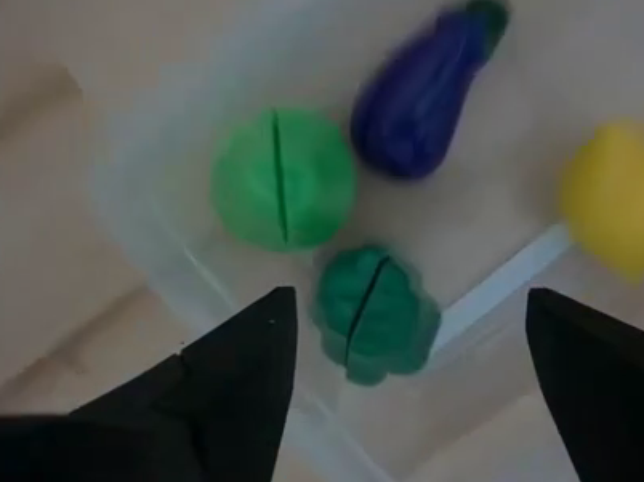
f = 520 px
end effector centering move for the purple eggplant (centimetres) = right by 0.7 and up by 4.1
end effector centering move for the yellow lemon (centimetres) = right by 7.7 and up by 0.4
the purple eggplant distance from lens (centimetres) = 16.8
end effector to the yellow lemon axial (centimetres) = 7.2
